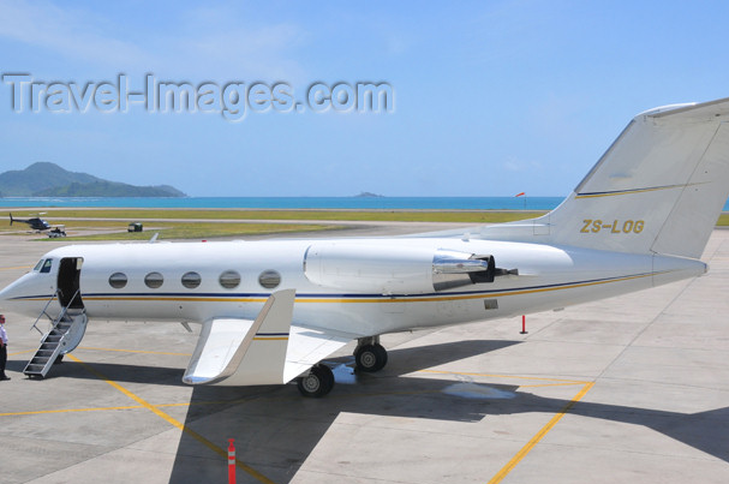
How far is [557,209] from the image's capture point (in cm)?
1498

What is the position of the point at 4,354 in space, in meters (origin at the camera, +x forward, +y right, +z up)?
(15.70, -8.03, -2.52)

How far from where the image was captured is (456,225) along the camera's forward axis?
79829mm

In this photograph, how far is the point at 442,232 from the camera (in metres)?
17.2

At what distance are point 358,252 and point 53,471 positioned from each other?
7.20 metres

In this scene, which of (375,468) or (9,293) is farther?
(9,293)

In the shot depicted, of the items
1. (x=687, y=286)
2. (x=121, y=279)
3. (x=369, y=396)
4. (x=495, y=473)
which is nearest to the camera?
(x=495, y=473)

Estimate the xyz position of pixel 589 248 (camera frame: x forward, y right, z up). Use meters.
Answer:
(14.68, 4.61, -0.13)

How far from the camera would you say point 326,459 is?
35.6 feet

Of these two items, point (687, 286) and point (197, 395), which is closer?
point (197, 395)

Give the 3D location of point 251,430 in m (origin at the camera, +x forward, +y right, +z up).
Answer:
(12.32, -1.97, -3.29)

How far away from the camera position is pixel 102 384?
15638 mm

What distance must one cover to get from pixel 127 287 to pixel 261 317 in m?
7.32

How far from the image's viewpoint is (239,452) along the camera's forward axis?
36.8 feet

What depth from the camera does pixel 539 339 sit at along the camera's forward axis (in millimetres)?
20160

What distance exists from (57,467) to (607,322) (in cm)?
1744

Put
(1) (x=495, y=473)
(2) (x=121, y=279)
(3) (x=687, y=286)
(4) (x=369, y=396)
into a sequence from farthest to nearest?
(3) (x=687, y=286) > (2) (x=121, y=279) > (4) (x=369, y=396) > (1) (x=495, y=473)

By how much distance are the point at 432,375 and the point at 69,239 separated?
4646cm

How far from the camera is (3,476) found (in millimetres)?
10120

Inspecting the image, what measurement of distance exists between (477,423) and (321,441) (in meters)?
2.86

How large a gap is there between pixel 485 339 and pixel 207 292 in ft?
27.3

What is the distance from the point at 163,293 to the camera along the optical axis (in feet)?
54.7
